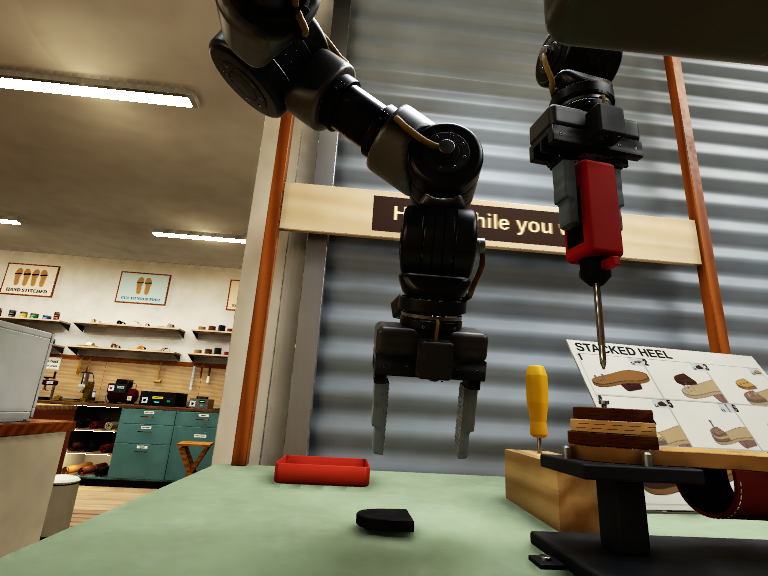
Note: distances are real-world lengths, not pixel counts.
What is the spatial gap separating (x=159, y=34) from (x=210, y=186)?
161.6cm

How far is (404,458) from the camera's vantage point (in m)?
0.920

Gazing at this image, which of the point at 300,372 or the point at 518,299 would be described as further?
the point at 518,299

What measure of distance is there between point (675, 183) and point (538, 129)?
0.953 meters

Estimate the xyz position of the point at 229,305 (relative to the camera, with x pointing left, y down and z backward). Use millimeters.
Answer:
(2098, 238, -5752)

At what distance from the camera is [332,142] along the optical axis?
3.536ft

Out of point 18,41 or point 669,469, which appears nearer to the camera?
point 669,469

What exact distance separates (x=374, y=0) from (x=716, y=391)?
1.303 metres

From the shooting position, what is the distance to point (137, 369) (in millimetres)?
5432

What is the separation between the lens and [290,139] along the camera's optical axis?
3.371 feet

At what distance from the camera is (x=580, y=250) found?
435 mm

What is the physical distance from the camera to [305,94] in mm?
435

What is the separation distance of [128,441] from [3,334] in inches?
161.56

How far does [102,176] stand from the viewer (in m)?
3.633

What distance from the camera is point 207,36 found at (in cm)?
217.5

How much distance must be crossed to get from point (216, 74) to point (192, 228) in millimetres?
2545

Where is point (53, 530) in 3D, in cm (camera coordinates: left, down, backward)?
(222.4, 163.2, -285.0)

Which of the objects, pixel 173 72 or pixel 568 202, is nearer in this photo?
pixel 568 202

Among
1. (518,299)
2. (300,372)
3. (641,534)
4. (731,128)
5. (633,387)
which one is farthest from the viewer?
(731,128)

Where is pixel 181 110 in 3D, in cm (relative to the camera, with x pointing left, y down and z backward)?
(131.2, -115.0, -274.4)

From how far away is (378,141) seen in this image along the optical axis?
42.6cm

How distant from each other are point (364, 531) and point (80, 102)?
10.918 ft

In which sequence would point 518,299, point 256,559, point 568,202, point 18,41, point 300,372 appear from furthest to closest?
1. point 18,41
2. point 518,299
3. point 300,372
4. point 568,202
5. point 256,559
